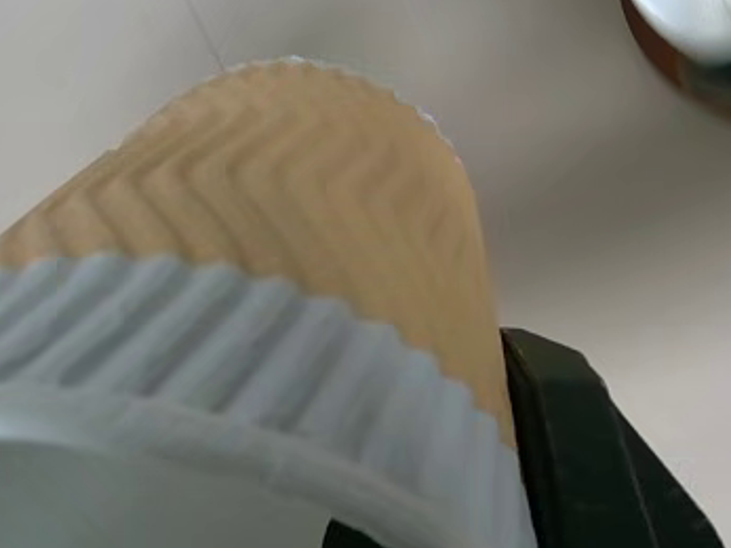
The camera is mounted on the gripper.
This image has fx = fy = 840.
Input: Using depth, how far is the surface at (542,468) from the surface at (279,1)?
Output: about 30.3 cm
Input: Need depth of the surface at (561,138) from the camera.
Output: about 28.0 cm
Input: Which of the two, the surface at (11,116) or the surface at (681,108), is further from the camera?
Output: the surface at (11,116)
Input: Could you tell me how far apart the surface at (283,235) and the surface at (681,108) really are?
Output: about 22.5 cm
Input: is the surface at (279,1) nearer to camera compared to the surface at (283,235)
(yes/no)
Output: no
